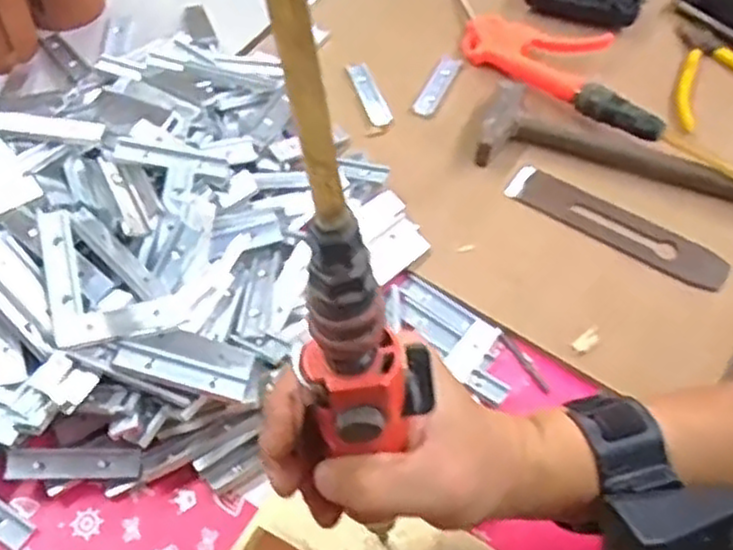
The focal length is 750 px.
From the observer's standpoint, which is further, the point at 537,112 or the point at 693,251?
the point at 537,112

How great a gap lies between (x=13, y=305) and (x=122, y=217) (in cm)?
8.7

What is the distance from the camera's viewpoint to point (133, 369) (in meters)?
0.44

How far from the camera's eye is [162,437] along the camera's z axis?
47.3 cm

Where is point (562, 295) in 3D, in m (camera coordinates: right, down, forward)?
(0.140, 0.015, 0.547)

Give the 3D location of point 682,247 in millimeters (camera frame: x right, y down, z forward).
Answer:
(236, -21, 575)

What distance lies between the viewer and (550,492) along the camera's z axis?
355mm

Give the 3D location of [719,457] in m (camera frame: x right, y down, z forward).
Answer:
(0.174, 0.090, 0.381)

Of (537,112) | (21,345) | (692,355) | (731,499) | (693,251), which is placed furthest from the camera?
(537,112)

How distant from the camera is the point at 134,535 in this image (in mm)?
453

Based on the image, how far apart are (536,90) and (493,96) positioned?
0.04 m

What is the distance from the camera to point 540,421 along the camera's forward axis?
37.4 centimetres

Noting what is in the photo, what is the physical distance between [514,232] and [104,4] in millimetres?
445

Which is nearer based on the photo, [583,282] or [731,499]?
[731,499]

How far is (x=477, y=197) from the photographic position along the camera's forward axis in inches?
23.84

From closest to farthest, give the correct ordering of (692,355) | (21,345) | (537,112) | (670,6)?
(21,345) < (692,355) < (537,112) < (670,6)

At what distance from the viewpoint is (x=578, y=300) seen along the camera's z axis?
545 mm

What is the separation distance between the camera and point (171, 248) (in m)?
0.50

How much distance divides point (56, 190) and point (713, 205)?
19.27 inches

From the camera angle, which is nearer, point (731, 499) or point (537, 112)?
point (731, 499)

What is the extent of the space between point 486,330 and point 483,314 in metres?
0.01

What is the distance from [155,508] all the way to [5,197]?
222 mm

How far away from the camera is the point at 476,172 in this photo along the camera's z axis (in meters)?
0.62
